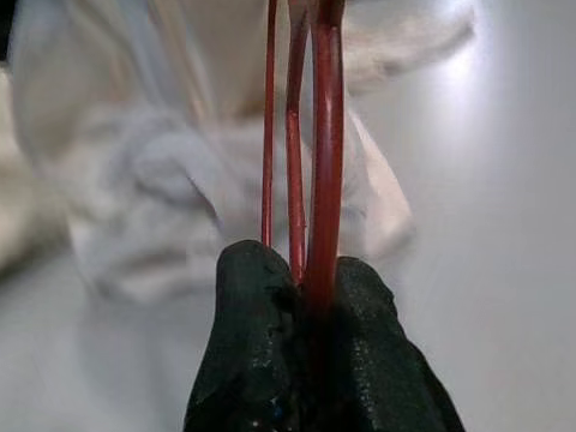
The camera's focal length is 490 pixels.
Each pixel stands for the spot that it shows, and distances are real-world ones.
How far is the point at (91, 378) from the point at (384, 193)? Just about 7.4 inches.
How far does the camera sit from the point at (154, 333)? Roughly 9.4 inches.
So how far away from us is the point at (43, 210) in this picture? I'd estimate 11.6 inches.
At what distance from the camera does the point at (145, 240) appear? 10.2 inches, roughly.
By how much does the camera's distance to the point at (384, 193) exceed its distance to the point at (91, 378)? I'd say 2.7 inches.
